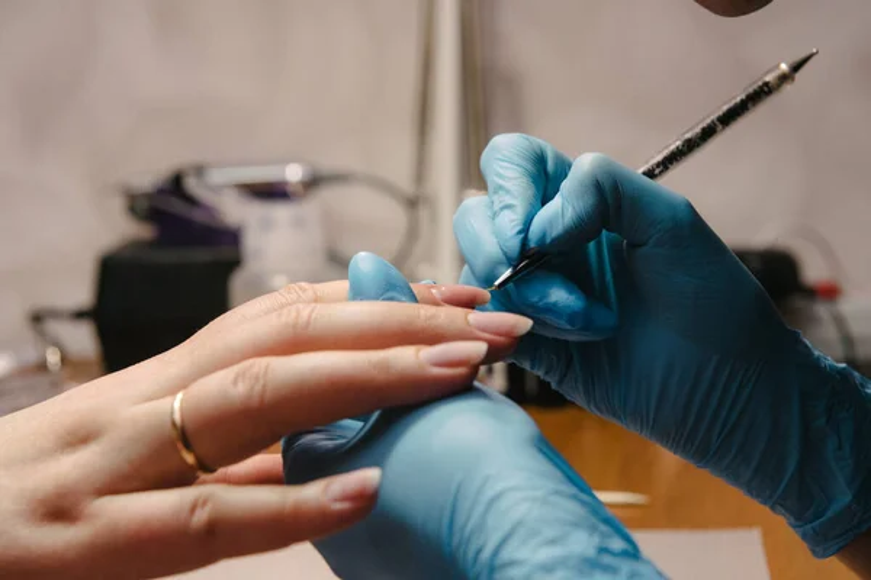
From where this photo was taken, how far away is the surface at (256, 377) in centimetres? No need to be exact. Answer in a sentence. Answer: The distance between the lens and the surface at (256, 377) is 24 cm.
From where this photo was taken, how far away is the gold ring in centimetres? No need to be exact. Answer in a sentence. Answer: The distance between the lens and the gold ring is 24 cm.
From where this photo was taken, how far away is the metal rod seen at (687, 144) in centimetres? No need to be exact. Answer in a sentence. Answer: The distance between the lens and the metal rod seen at (687, 144) is 28 cm.
